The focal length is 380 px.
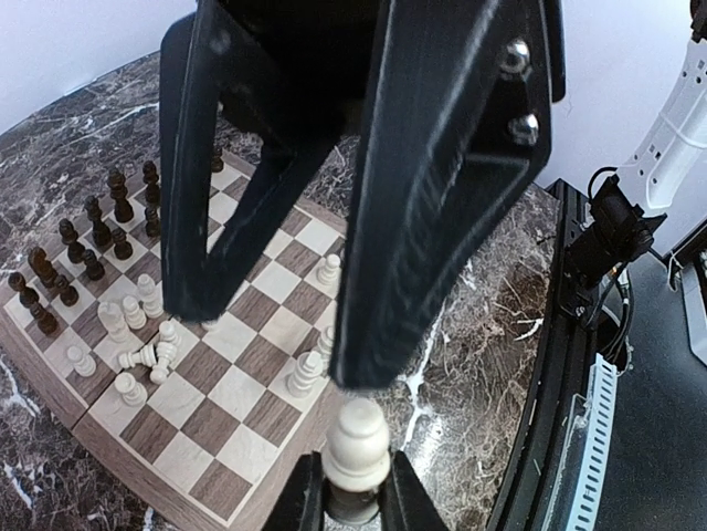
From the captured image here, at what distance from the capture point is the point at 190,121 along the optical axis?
0.076 metres

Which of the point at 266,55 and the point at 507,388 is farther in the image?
the point at 507,388

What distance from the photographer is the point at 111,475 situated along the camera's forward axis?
0.204m

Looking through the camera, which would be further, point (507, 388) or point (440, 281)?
point (507, 388)

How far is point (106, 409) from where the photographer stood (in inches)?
8.22

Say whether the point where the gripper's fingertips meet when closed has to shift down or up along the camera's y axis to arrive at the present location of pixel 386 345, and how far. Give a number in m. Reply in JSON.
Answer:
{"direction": "up", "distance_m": 0.042}

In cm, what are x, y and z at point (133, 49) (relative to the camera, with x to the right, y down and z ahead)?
(-36.6, -37.7, 51.3)

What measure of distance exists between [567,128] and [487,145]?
0.617 m

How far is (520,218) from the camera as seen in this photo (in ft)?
1.587

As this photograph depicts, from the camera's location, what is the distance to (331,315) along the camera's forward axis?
0.976ft

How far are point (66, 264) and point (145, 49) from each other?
1.611ft

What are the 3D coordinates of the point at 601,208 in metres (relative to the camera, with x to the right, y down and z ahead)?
(0.299, -0.068, 0.368)

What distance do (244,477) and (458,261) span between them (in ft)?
0.699

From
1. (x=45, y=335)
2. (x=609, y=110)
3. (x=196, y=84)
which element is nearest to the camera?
(x=196, y=84)

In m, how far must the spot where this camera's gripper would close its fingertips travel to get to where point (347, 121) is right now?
0.105

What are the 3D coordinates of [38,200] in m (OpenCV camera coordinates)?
(-0.326, -0.071, 0.308)

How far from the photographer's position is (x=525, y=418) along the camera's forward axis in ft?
1.019

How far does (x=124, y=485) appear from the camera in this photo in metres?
0.186

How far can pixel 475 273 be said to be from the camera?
0.399 meters

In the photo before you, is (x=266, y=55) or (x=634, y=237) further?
(x=634, y=237)

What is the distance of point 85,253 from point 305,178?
22.0cm

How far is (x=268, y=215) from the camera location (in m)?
0.108

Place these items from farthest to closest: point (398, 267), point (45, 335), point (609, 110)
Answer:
point (609, 110) > point (45, 335) > point (398, 267)

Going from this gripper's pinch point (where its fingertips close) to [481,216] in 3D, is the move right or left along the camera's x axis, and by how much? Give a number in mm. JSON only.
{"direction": "right", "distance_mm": 26}

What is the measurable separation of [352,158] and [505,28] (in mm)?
426

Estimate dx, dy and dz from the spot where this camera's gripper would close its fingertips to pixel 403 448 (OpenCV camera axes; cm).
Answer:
(4.4, 8.8, 18.0)

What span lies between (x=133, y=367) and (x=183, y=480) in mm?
85
